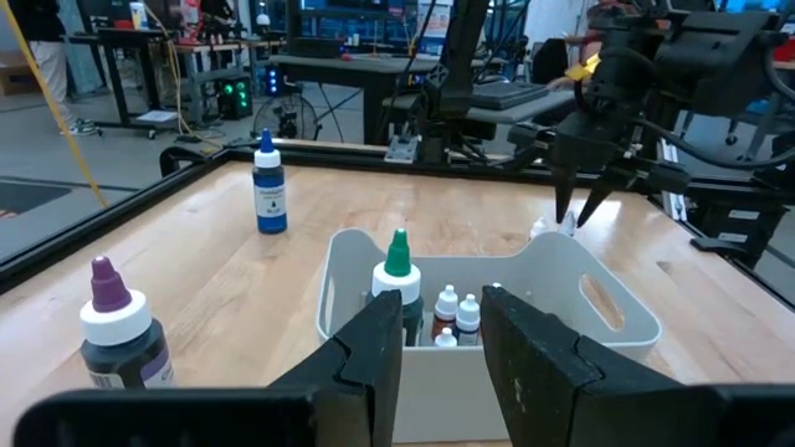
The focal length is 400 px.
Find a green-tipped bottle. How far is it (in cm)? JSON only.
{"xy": [395, 273], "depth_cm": 24.3}
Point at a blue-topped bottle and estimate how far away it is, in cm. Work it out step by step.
Location: (268, 171)
Edge pixels: (266, 129), (272, 232)
Size in the image = sqrt((272 - 266)**2 + (232 - 129)**2) = 103 px
Real size ~ 11.4 cm
Depth = focal length * real size / size in the image = 400 * 11.4 / 103 = 44.3 cm
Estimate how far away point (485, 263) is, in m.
0.337
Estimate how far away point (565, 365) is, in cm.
6.4
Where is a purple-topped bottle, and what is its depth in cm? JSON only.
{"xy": [126, 348], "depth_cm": 18.5}
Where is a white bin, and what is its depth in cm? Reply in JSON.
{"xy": [445, 415], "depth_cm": 22.6}
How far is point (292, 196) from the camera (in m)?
0.569
